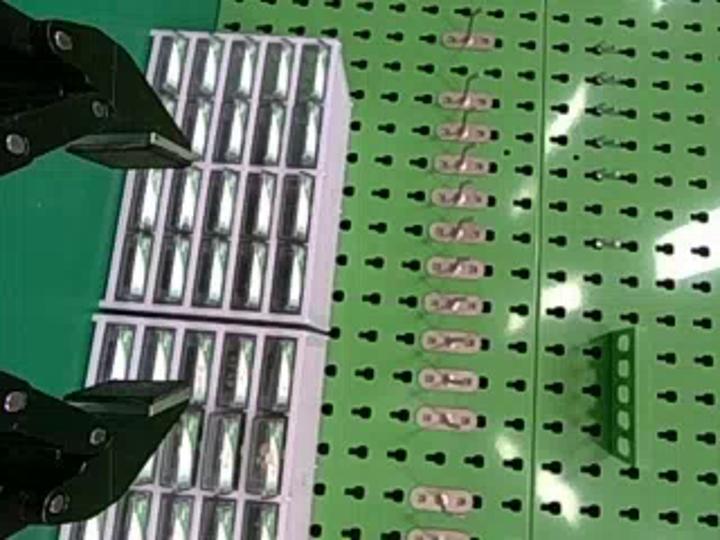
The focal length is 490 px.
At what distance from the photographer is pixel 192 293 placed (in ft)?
1.720

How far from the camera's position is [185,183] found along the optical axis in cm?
54.7

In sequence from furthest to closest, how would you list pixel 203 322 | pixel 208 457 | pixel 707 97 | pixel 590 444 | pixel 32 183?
pixel 707 97 > pixel 590 444 > pixel 203 322 > pixel 208 457 > pixel 32 183

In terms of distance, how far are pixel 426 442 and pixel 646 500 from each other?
28.8 centimetres

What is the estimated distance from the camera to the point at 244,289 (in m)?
0.524

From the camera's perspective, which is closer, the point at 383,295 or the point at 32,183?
the point at 32,183

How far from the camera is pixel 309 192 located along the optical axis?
0.531 meters

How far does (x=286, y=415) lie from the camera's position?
0.487m

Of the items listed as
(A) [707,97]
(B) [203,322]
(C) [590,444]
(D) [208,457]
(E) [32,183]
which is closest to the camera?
(E) [32,183]

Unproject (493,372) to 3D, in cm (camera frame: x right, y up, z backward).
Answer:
(17.6, -13.5, -62.6)

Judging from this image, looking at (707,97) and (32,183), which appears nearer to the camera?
(32,183)

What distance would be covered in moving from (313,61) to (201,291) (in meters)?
0.288

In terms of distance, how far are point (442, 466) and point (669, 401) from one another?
316mm

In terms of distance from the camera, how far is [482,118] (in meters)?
0.694

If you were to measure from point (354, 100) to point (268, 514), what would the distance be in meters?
0.548

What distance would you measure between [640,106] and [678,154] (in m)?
0.088

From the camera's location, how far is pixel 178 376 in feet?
1.646

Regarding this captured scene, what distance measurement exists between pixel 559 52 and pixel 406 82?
0.232 meters

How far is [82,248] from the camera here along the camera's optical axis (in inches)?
19.83

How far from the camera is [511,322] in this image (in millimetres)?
636

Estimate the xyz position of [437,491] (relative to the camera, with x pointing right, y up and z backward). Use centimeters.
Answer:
(9.8, -28.0, -60.4)

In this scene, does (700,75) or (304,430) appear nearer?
(304,430)

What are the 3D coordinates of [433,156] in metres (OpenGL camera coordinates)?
(0.105, 0.162, -0.689)
